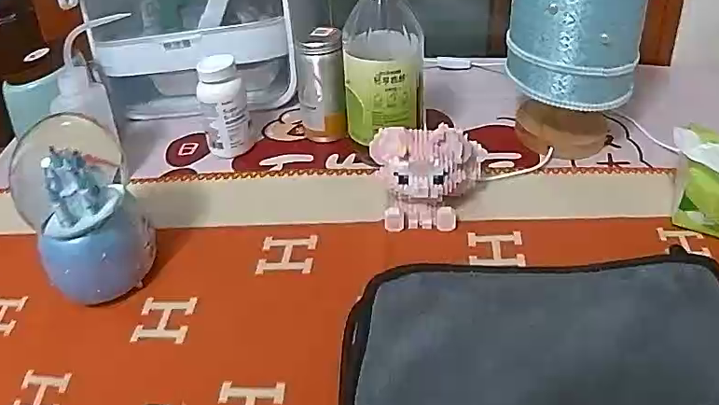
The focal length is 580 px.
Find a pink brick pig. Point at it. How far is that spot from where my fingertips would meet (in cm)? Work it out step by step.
Where the fingertips would meet: at (422, 399), depth ≈ 13.1 cm
Pink brick pig: at (427, 168), depth ≈ 45.4 cm
Ahead = object depth - fingertip depth = 45.4 - 13.1 = 32.3 cm
Right of the fingertips ≈ 0.4 cm
Down from the fingertips ≈ -9.9 cm
Distance = sqrt(ahead^2 + right^2 + down^2) = sqrt(32.3^2 + 0.4^2 + (-9.9)^2) = 33.8 cm
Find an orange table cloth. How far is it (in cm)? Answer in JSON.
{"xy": [147, 364], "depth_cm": 38.4}
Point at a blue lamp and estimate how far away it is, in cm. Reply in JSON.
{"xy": [581, 9], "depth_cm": 45.4}
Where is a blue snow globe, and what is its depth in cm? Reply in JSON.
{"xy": [91, 215], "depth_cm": 38.9}
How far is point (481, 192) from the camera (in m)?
0.528
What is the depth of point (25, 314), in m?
0.411
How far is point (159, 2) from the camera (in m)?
0.557
